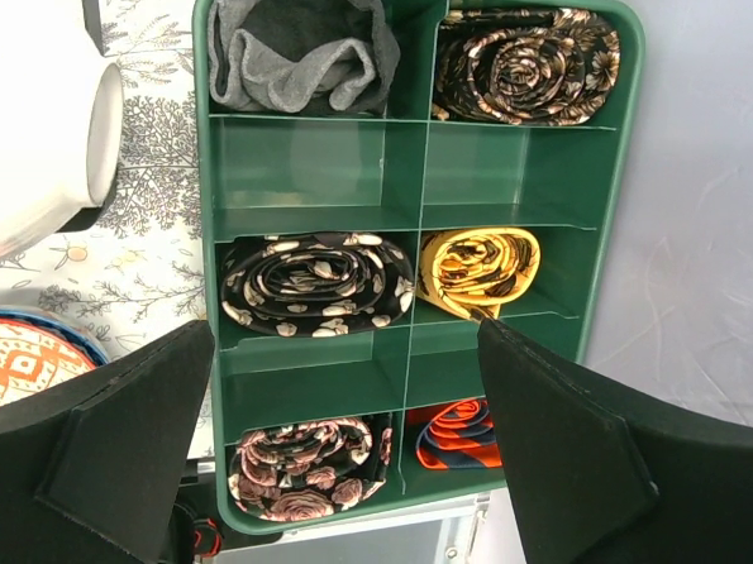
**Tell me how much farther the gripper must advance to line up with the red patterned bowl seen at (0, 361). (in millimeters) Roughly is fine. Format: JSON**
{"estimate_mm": 57}

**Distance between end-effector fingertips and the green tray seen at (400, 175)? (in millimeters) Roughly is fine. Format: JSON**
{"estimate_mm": 176}

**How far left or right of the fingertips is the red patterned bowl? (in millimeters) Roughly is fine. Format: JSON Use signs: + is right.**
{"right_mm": -198}

